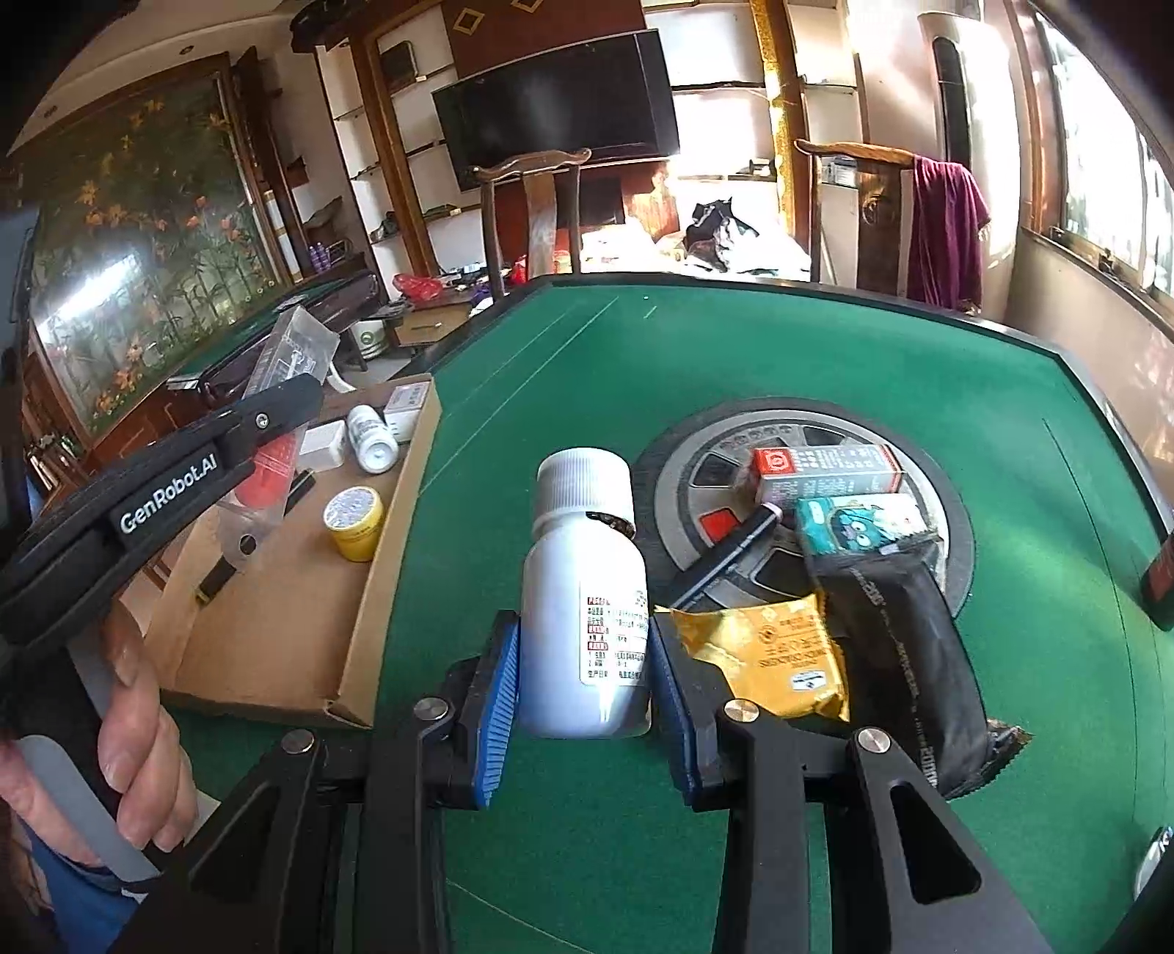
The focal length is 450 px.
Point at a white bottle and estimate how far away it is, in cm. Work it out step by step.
Location: (584, 588)
Opposite edges: (521, 593), (647, 593)
Span in pixels = 647 - 521 = 126 px
Real span ≈ 3.3 cm
Depth = focal length * real span / span in pixels = 450 * 3.3 / 126 = 11.8 cm
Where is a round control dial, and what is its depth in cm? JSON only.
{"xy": [947, 507], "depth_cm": 22.8}
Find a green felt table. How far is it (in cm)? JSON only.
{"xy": [734, 353], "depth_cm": 41.1}
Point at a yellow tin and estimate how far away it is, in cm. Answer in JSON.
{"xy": [356, 523], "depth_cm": 26.2}
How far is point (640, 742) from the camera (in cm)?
17.9
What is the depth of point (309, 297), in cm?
145.5
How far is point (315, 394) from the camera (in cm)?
16.0
